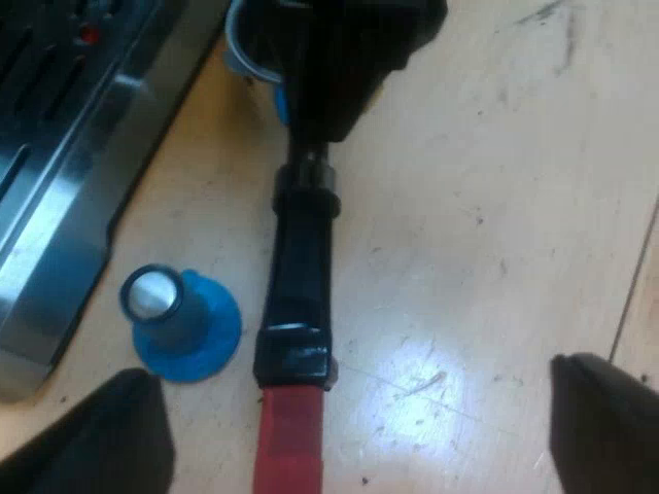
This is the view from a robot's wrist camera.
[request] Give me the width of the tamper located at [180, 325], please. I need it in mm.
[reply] approximately 50 mm
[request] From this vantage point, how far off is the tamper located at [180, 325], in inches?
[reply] approximately 9.9 in
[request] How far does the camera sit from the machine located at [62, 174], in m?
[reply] approximately 0.272 m
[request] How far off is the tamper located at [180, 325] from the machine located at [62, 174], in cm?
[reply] approximately 8.7 cm
